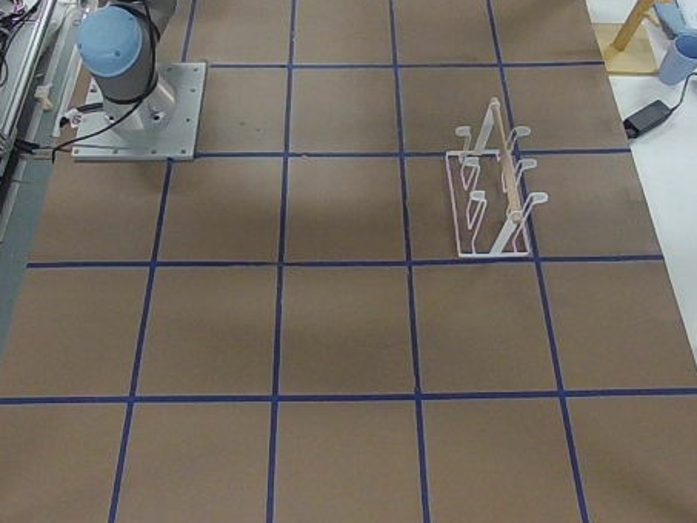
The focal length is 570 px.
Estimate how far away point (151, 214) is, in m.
1.11
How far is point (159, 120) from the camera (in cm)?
118.5
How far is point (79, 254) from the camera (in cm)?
107.1
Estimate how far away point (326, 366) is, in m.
0.97
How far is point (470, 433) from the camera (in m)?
0.91
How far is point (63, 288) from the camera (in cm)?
103.9
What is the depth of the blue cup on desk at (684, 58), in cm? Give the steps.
Physical span ~ 12.2 cm
Edges: (671, 83), (696, 34)
Span in pixels = sqrt((696 - 671)**2 + (83 - 34)**2) = 55 px
Depth = focal length * physical span / span in pixels = 570 * 12.2 / 55 = 126.4 cm
